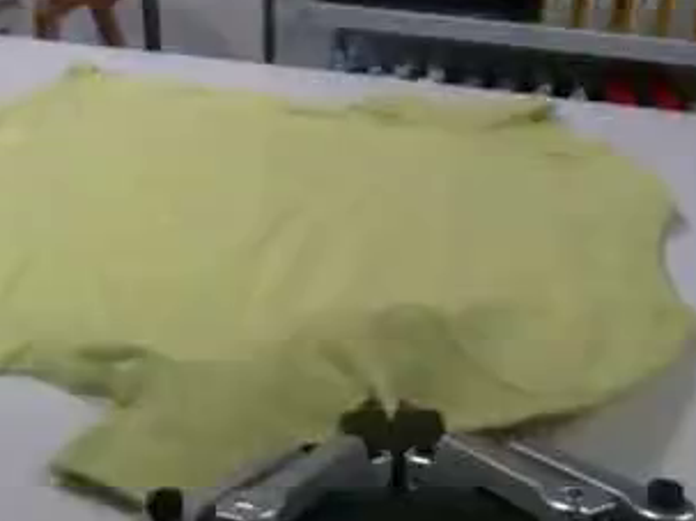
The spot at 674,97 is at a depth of 1404 millimeters.
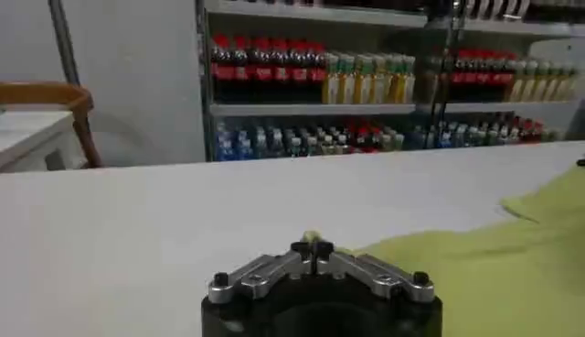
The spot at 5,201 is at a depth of 350 millimeters.
